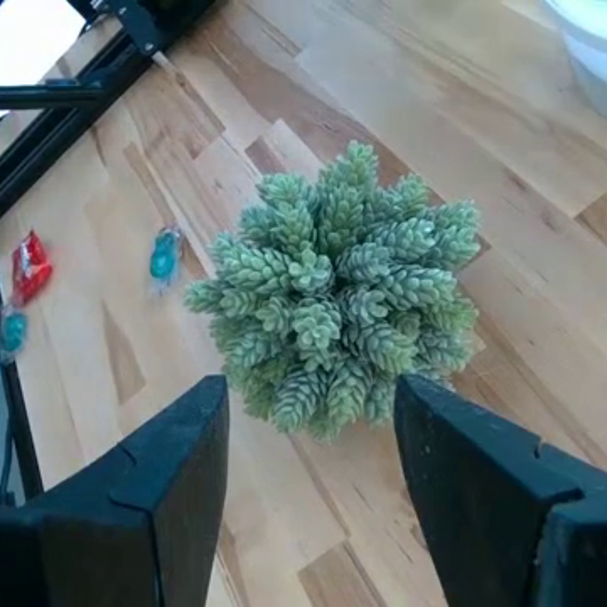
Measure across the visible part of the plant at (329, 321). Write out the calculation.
True span ≈ 14.5 cm
Edge pixels: (273, 423), (409, 176)
Span in pixels = √((409 - 273)² + (423 - 176)²) = 282 px
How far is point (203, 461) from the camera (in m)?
0.078
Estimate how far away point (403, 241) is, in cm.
25.1
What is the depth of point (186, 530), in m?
0.070
